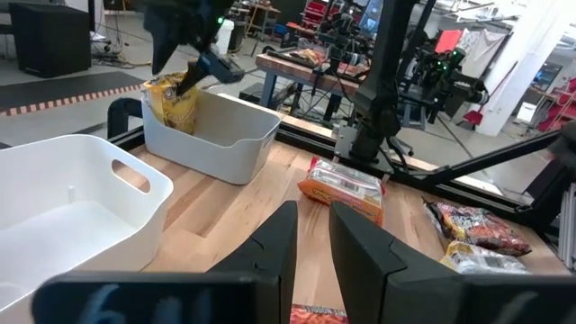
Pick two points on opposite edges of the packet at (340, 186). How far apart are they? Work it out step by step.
Actual size: about 12.0 cm
Endpoints: (308, 174), (382, 203)
Apparent size = sqrt((382 - 308)^2 + (203 - 174)^2) = 79 px
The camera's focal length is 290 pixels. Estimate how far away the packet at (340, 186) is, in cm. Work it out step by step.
Distance from the camera = focal length * actual size / apparent size = 290 * 12.0 / 79 = 44.1 cm
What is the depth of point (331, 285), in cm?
31.8
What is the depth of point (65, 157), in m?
0.292
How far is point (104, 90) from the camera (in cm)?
280.5
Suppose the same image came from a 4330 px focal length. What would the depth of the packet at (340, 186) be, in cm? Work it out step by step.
Distance from the camera = focal length * actual size / apparent size = 4330 * 12.0 / 79 = 657.7 cm
